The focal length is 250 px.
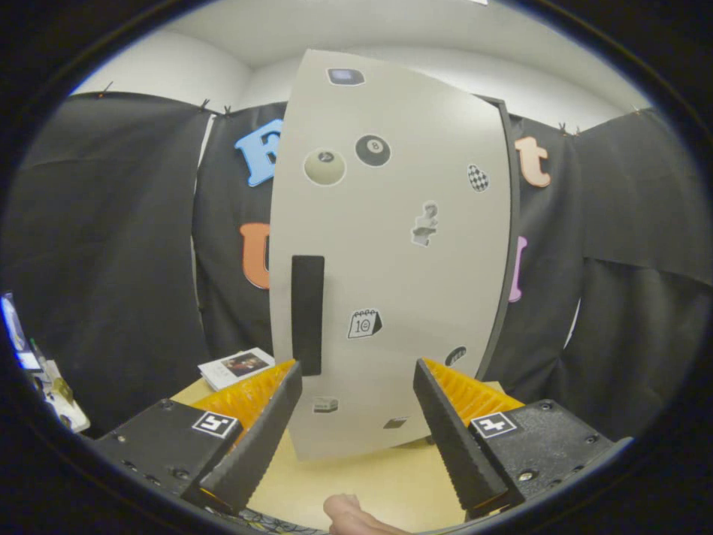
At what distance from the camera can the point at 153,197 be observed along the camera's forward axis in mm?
743

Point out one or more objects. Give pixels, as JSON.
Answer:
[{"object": "tall white shoe cabinet", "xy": [391, 258]}, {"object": "long black handle", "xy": [307, 315]}, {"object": "light wooden table", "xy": [385, 484]}, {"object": "small booklet", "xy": [239, 367]}]

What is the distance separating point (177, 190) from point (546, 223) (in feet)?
5.152

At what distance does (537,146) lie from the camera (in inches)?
27.13

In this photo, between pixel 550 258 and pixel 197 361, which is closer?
pixel 550 258

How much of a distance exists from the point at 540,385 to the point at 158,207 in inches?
77.66

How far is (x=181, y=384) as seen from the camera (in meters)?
0.876

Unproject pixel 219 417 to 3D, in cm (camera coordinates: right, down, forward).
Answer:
(-5.2, 6.5, 6.5)

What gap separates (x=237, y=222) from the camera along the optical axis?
38.30 inches

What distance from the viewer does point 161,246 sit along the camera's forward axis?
2.680 feet

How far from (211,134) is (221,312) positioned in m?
1.041

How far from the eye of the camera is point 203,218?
965 millimetres

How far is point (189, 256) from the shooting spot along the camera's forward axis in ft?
3.118

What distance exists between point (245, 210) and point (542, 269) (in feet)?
4.153

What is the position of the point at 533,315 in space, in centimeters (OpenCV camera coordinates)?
(71.8, 21.4, 79.6)

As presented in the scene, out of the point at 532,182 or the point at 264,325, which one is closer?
the point at 532,182

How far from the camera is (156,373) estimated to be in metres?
0.768
